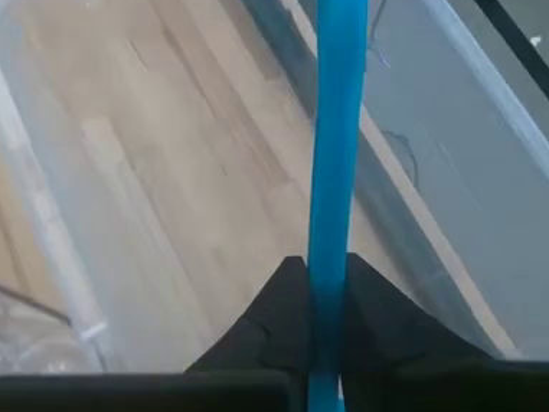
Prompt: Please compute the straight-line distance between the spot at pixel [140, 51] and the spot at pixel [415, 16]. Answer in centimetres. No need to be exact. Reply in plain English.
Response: Taking depth into account, the spot at pixel [140, 51] and the spot at pixel [415, 16] are 21 cm apart.

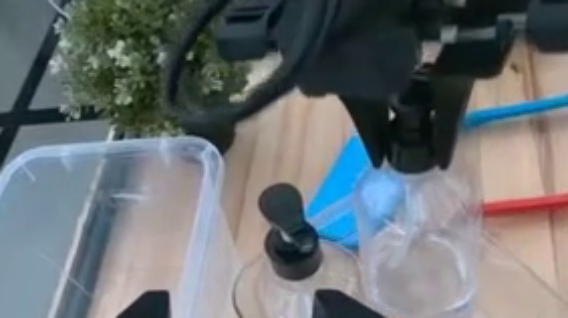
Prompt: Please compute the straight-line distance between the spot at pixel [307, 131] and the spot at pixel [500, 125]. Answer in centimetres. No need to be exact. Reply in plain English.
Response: Taking depth into account, the spot at pixel [307, 131] and the spot at pixel [500, 125] are 17 cm apart.

